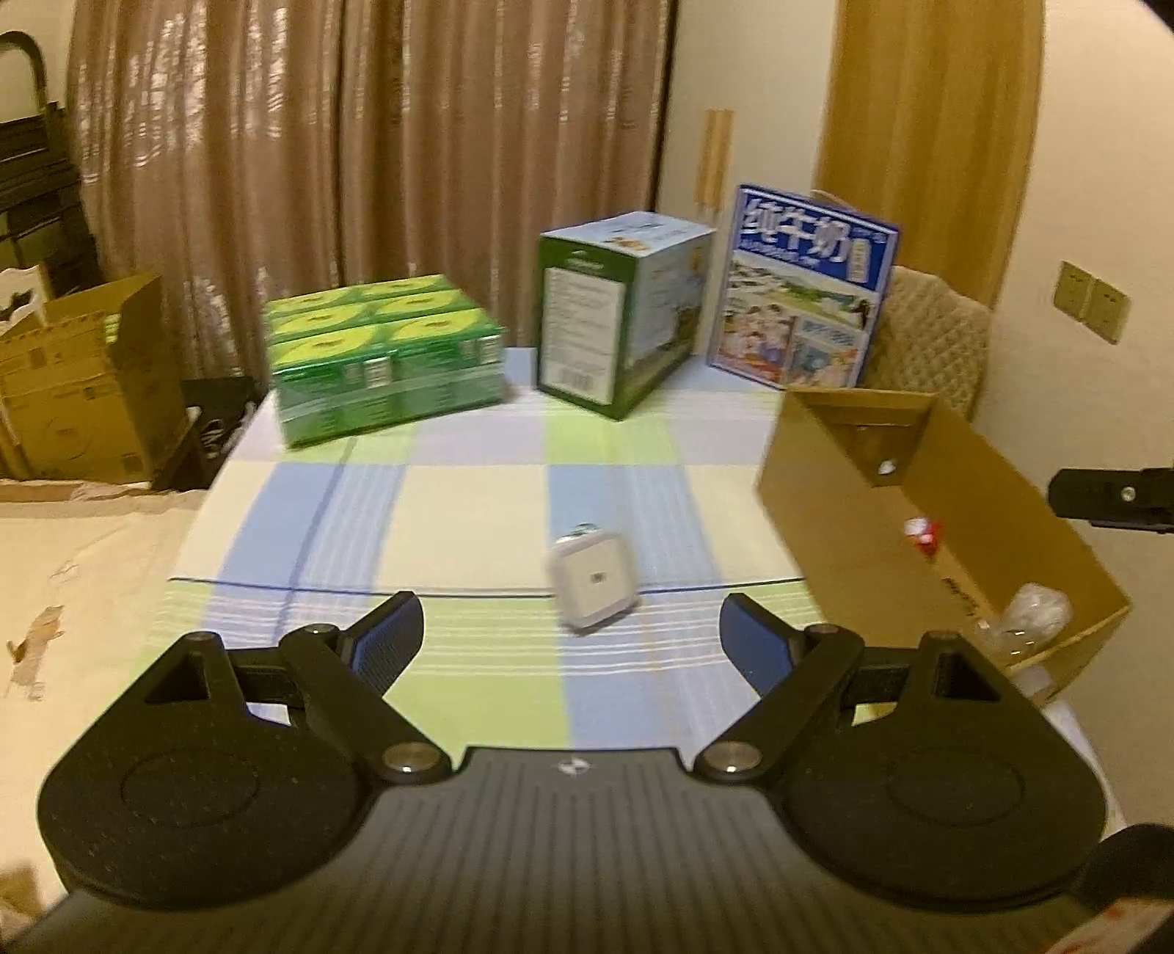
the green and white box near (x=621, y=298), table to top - 8.0 inches.
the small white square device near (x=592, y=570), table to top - 2.2 inches.
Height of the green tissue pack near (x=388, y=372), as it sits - 3.9 inches.
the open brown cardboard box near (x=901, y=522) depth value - 20.8 inches.
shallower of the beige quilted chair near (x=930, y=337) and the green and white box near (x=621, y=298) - The green and white box.
